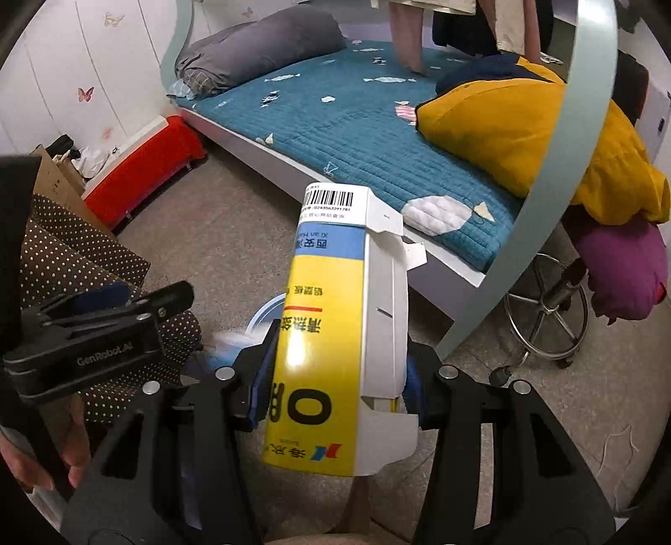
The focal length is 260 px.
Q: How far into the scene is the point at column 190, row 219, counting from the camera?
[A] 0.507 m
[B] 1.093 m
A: B
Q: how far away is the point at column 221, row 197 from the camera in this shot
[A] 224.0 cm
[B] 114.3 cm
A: B
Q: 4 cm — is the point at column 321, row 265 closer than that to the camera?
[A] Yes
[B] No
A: B
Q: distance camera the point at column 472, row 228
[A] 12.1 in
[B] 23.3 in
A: A
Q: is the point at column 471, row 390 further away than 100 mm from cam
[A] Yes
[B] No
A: B
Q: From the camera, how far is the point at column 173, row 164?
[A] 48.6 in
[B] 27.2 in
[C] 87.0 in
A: A
